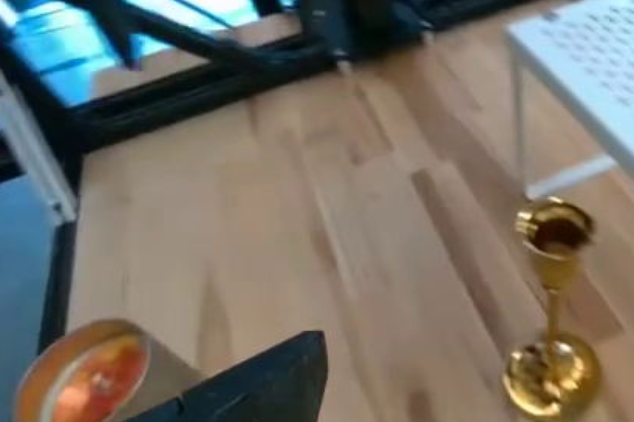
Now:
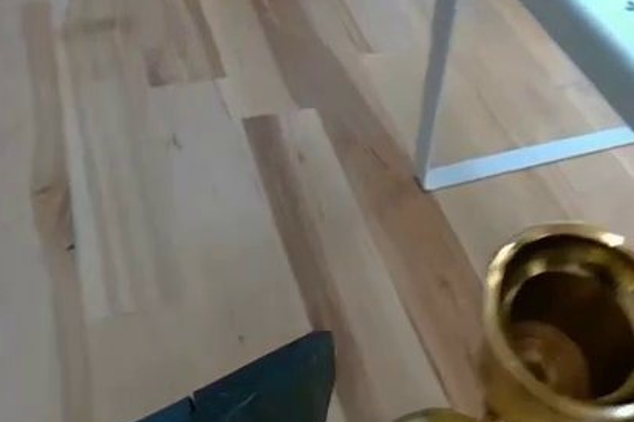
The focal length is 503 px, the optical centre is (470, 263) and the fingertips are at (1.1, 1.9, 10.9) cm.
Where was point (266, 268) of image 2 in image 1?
[436, 260]
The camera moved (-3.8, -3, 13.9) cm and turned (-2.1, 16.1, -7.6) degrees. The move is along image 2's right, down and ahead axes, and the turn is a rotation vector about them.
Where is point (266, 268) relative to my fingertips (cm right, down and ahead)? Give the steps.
In image 1: (436, 260)
Lens distortion: small
With the camera's turn undone = (436, 260) rotated by (2.1, -16.1, 7.6) degrees = (290, 226)
Shift in y = 226 - 268 = -42 px
Pixels from centre = 226 - 263 = -37 px
Depth = (focal length · move down - pixels from centre · move ahead) / shift = (503 · (-3) - (-37) · 13.9) / (-42) = (-1509 - (-514.3)) / (-42) = -994.7 / (-42) = 23.7 cm
Right of the camera = (x - centre x) · depth / focal length = (266 - 470) · 23.7 / 503 = -9.6 cm
Down from the camera = (y - centre y) · depth / focal length = (268 - 263) · 23.7 / 503 = 0.2 cm
Offset = (right, down, depth) - fingertips = (-9.6, 0.2, 23.7) - (1.1, 1.9, 10.9) = (-10.7, -1.7, 12.8) cm
Between the fingers? no
